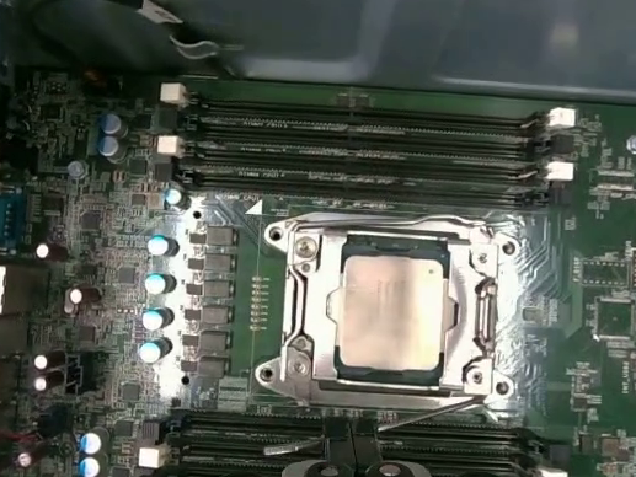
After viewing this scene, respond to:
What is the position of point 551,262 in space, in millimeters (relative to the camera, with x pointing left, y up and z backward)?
(-95, -10, -197)

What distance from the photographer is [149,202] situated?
0.639ft

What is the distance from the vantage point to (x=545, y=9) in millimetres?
142

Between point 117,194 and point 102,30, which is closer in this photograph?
point 102,30

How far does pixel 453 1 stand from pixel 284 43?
6.5cm

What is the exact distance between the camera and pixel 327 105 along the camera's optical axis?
19.9 centimetres

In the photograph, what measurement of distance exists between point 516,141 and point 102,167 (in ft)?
0.548

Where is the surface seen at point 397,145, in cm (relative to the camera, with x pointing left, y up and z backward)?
(-3.2, 3.7, -19.7)

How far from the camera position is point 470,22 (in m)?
0.152

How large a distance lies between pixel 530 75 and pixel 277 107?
0.099 metres

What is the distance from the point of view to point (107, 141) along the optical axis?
7.43 inches

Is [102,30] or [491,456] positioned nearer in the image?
[102,30]

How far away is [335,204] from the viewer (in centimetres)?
19.6

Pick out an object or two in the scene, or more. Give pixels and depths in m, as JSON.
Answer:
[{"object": "thin locking lever", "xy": [427, 416], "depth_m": 0.190}, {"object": "cpu cover", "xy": [311, 320], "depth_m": 0.188}]

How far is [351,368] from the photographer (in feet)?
0.619

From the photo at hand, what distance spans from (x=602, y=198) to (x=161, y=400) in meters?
0.196

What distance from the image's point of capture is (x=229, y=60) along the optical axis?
195 millimetres
